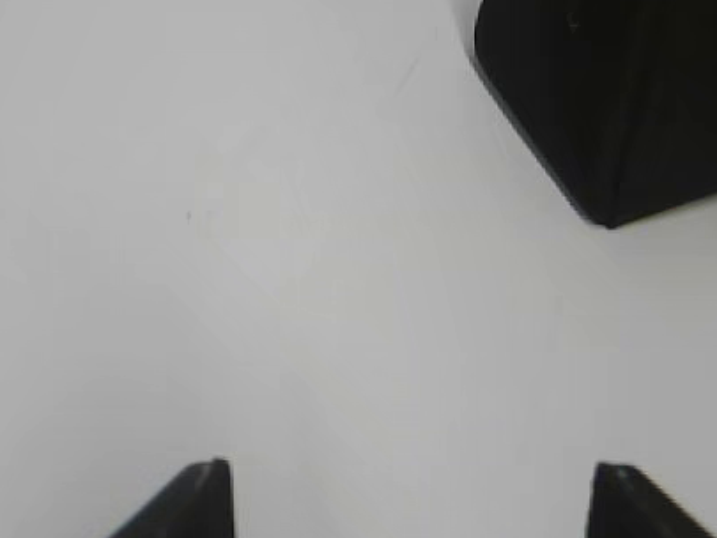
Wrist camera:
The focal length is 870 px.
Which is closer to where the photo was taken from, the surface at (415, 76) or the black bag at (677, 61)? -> Of the surface at (415, 76) and the black bag at (677, 61), the lower depth value goes to the black bag at (677, 61).
